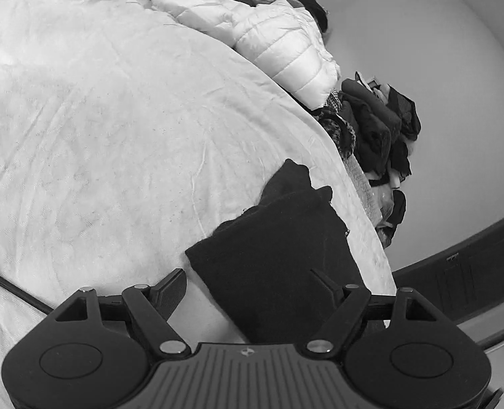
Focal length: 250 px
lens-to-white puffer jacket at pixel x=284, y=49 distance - 48.2 cm
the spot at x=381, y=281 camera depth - 52.1 cm
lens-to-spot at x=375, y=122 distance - 150.2 cm
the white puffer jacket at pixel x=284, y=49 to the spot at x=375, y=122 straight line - 129.2 cm
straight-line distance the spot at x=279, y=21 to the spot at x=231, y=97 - 34.2 cm
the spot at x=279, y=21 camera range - 47.3 cm
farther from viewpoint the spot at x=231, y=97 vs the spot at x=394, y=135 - The spot at x=394, y=135
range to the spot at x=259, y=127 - 33.5 cm
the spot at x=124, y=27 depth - 21.7 cm
